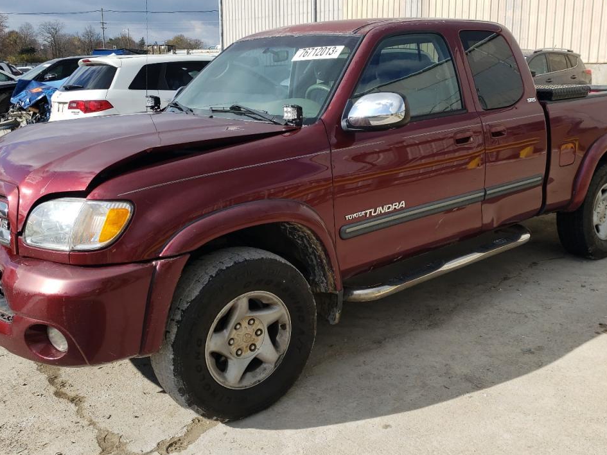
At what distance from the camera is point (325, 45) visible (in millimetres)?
3674

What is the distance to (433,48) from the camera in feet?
12.8

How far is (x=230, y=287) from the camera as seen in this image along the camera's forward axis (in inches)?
111

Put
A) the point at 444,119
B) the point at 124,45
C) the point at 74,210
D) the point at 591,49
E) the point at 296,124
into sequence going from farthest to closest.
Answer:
the point at 124,45, the point at 591,49, the point at 444,119, the point at 296,124, the point at 74,210

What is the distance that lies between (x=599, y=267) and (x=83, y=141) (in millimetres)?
4117

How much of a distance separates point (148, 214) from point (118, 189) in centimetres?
16

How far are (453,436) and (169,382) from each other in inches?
51.8

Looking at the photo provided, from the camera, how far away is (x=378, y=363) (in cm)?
361

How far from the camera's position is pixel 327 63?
355 cm

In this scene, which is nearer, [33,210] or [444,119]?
[33,210]

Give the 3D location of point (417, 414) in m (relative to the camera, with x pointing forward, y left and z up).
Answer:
(3.08, -0.56, -0.91)

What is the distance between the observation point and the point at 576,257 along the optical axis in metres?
5.29

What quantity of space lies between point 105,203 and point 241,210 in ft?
1.92

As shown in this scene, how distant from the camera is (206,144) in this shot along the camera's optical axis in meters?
2.95

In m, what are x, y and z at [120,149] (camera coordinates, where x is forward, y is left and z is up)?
(2.81, 0.81, 0.35)

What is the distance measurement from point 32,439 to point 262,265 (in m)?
1.32

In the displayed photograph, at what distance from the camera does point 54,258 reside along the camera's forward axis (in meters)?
2.61

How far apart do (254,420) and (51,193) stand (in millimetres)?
1419

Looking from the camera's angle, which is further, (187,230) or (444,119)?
(444,119)

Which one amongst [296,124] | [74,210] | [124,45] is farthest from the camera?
[124,45]

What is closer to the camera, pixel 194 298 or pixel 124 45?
pixel 194 298

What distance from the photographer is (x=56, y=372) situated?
3.61m

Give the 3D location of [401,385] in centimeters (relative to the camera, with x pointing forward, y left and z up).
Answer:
(336, -52, -84)
